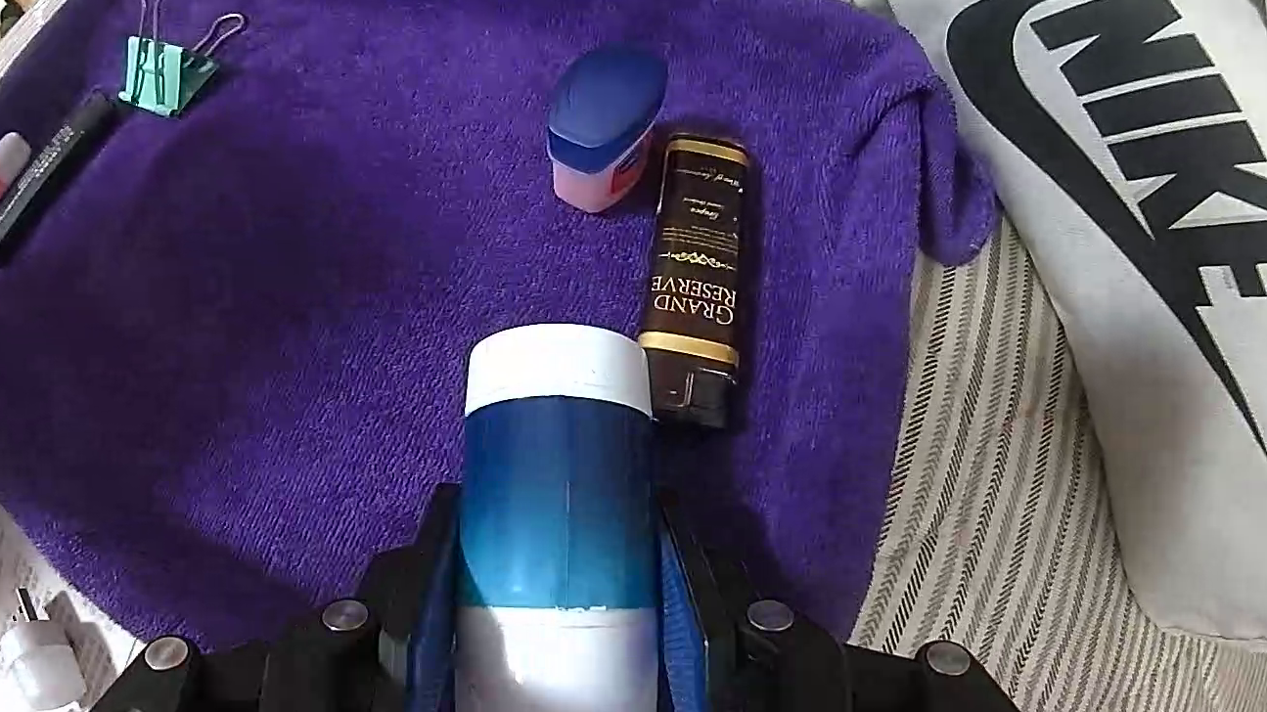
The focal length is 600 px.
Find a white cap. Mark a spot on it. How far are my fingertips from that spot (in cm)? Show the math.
Where the fingertips would meet: pixel (563, 514), depth: about 12.9 cm
White cap: pixel (547, 360), depth: about 10.2 cm
Ahead = object depth - fingertip depth = 10.2 - 12.9 = -2.7 cm
Right of the fingertips: about -0.3 cm
Down from the fingertips: about -3.5 cm
Distance = sqrt(ahead^2 + right^2 + down^2) = sqrt((-2.7)^2 + (-0.3)^2 + (-3.5)^2) = 4.4 cm
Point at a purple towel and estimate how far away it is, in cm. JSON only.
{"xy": [204, 386], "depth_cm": 13.9}
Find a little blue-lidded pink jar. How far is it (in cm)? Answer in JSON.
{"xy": [612, 91], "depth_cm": 12.5}
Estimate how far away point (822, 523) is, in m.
0.099
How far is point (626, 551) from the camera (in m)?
0.094
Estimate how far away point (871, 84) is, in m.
0.130
